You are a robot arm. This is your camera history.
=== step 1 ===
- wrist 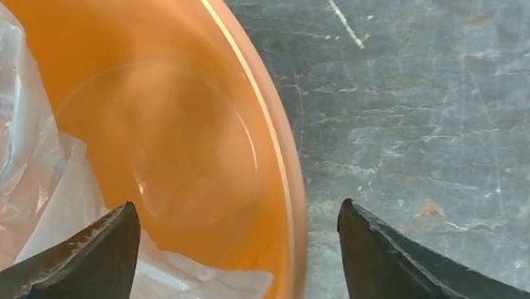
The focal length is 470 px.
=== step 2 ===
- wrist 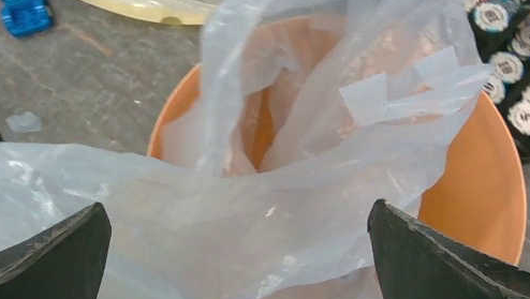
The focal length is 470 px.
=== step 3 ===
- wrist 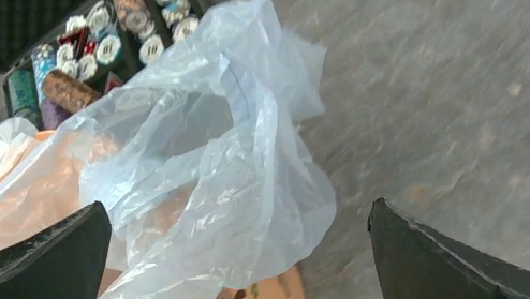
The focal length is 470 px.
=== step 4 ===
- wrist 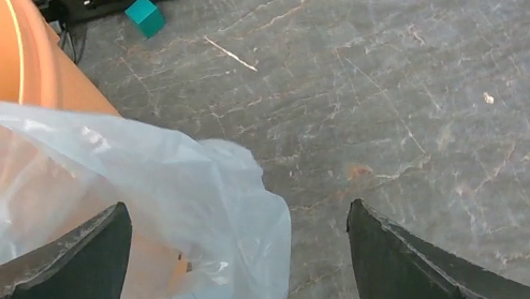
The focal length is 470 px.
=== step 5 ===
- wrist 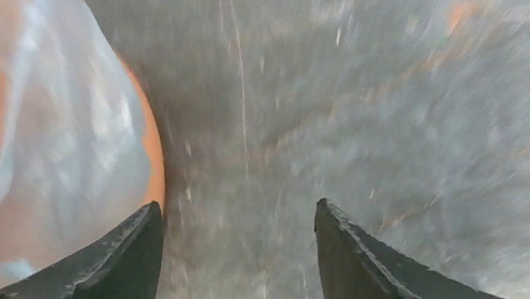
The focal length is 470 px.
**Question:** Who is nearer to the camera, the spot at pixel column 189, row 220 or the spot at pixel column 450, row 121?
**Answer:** Closer: the spot at pixel column 450, row 121

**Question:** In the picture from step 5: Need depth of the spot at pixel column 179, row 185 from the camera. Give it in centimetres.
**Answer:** Around 24.0 centimetres.

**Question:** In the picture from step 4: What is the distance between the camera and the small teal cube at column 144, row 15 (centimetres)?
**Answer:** 45.1 centimetres, roughly.

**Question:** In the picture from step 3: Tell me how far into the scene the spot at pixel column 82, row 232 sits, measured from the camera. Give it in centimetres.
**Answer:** 12.1 centimetres.

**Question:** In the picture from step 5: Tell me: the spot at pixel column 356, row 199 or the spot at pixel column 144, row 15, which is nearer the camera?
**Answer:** The spot at pixel column 356, row 199 is closest.

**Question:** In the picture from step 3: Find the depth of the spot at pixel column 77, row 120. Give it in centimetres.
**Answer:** It's roughly 25.7 centimetres from the lens.

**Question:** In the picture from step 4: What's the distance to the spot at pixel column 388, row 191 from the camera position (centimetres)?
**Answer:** 37.5 centimetres from the camera.

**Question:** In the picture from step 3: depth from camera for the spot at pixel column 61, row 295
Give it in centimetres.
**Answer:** It's roughly 10.7 centimetres from the lens.

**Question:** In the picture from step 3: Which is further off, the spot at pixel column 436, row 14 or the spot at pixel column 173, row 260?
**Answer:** The spot at pixel column 436, row 14 is the more distant one.

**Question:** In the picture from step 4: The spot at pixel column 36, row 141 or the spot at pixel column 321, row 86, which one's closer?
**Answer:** the spot at pixel column 36, row 141

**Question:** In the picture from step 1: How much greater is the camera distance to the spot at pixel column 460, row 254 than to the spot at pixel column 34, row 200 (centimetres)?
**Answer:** It's 15.5 centimetres deeper.

